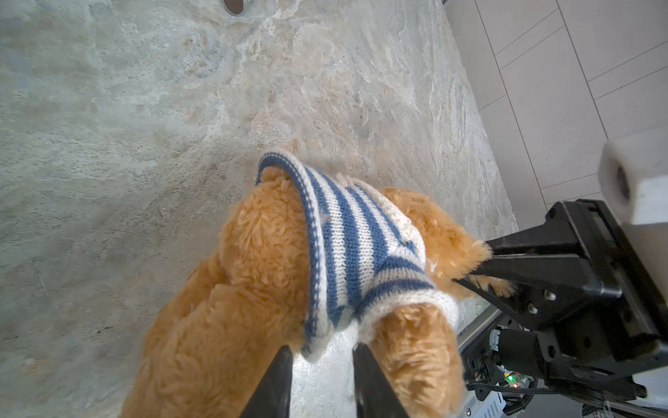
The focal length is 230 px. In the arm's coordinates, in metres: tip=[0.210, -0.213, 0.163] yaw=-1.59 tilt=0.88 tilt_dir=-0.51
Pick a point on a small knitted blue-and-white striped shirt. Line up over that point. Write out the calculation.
Small knitted blue-and-white striped shirt: at (347, 246)
Going straight down, the gripper lands at: (238, 321)
Gap right in the picture ~ 0.022 m
Gap up in the picture ~ 0.045 m
Picture right, in the arm's axes = (cos(yaw), sin(yaw)) = (cos(-1.59), sin(-1.59)) = (-0.019, -1.000)
Picture up, in the arm's axes = (-sin(yaw), cos(yaw)) = (1.000, -0.019)
Move = gap right * picture right + gap up * picture up = 0.022 * (-0.019, -1.000) + 0.045 * (1.000, -0.019) = (0.045, -0.023) m
Target = tip + move = (0.210, -0.213) + (0.045, -0.023) = (0.255, -0.236) m
Distance to move = sqrt(0.045**2 + (-0.023)**2) = 0.051 m
Lined up to begin with (within 0.02 m)? 0.051 >= 0.02, so no
